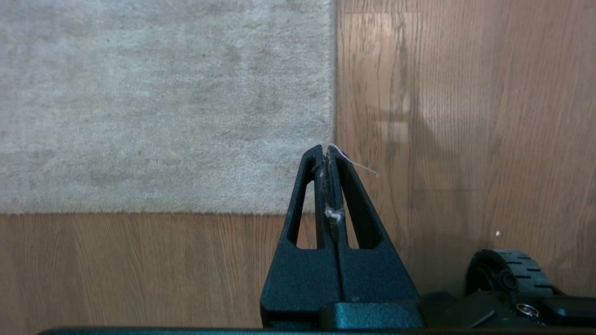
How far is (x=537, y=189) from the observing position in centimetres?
53.6

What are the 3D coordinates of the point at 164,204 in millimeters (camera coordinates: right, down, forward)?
(-248, 59, 557)

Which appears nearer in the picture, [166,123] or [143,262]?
[166,123]

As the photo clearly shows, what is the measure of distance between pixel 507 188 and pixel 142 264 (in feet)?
2.309

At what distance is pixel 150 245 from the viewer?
0.585 m

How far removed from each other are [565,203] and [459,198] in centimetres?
19.0

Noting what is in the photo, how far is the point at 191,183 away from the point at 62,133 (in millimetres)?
250

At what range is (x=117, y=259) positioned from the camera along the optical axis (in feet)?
1.950

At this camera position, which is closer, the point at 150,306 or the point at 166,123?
the point at 166,123

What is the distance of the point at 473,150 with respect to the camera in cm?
52.9

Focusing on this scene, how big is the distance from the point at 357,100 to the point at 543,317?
1.279 feet

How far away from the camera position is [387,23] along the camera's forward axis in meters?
0.495

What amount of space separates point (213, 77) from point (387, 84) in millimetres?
298

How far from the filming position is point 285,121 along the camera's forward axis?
0.519 m

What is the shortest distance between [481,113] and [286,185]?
0.360 m

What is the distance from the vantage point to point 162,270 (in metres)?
0.593

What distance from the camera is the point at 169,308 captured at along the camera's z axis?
1.992 feet

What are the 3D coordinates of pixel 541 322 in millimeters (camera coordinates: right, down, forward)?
(280, 172, 344)

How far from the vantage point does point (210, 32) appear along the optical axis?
499mm

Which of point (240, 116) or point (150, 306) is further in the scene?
point (150, 306)

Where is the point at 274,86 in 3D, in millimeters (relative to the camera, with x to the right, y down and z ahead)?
(-41, -146, 512)
